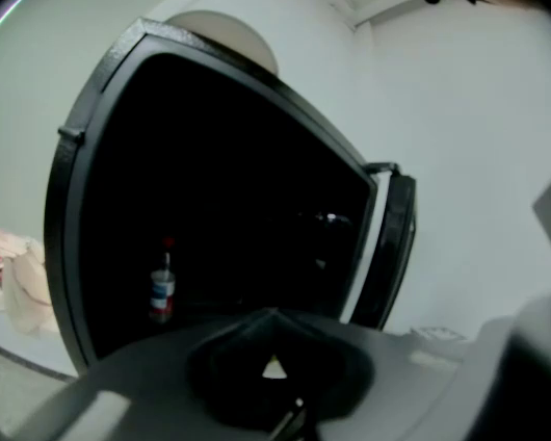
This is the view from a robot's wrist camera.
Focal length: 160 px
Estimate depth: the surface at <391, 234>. Approx. 210 millimetres
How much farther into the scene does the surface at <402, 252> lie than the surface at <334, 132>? Approx. 27 millimetres
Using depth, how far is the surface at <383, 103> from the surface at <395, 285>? Approx. 878 millimetres
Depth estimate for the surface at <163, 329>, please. Approx. 296 millimetres
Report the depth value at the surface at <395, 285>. Approx. 197 millimetres
